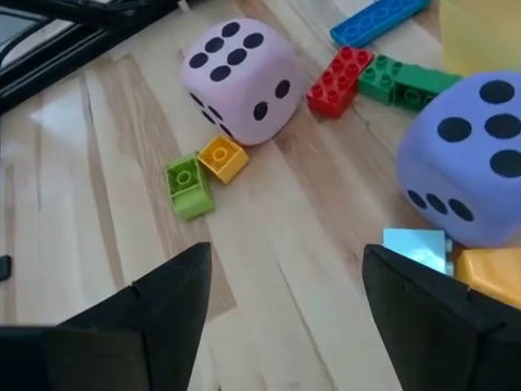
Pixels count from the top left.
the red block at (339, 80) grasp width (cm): 3.5
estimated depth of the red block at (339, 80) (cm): 31.0
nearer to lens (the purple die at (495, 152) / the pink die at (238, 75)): purple die
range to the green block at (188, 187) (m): 0.315
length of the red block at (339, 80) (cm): 7.2
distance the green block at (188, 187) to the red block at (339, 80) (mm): 163
